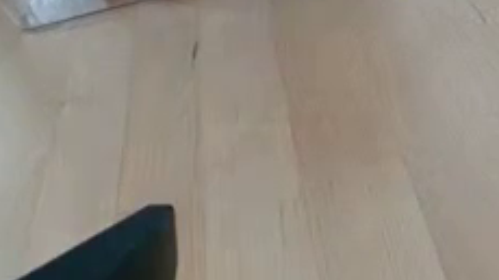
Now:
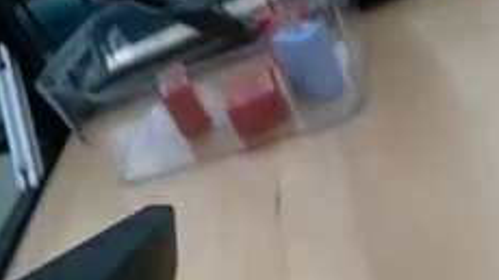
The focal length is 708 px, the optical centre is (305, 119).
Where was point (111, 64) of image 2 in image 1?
out of view
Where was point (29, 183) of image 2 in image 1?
out of view
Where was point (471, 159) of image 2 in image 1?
[407, 11]
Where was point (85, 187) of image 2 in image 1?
out of view
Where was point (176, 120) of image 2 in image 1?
out of view
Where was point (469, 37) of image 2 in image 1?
out of view
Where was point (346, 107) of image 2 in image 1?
out of view
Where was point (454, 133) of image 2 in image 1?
out of view
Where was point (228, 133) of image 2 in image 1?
out of view
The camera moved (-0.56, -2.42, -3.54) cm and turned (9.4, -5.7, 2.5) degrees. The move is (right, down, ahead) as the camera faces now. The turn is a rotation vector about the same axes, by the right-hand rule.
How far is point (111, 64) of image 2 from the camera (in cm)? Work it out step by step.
Match in image 1: out of view, so can't triangulate
Depth ≈ 68.5 cm
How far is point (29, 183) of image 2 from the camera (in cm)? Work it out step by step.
Match in image 1: out of view, so can't triangulate
Depth ≈ 68.0 cm
